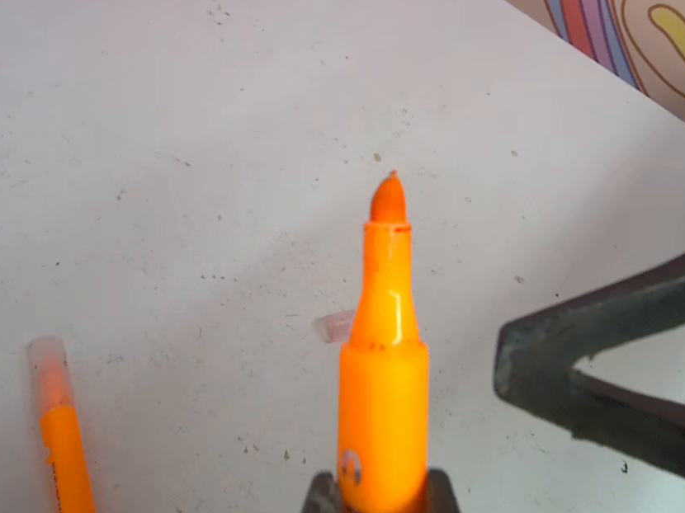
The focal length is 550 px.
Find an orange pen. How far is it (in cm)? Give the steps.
Pixel: (385, 370)
Opposite edges: (338, 434), (426, 436)
Size in pixels = sqrt((426 - 338)^2 + (436 - 434)^2) = 88 px
Real size: about 1.4 cm
Distance = focal length * real size / size in pixels = 550 * 1.4 / 88 = 8.8 cm
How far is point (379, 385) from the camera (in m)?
0.09
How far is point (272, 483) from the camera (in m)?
0.27
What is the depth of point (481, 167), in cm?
45.0
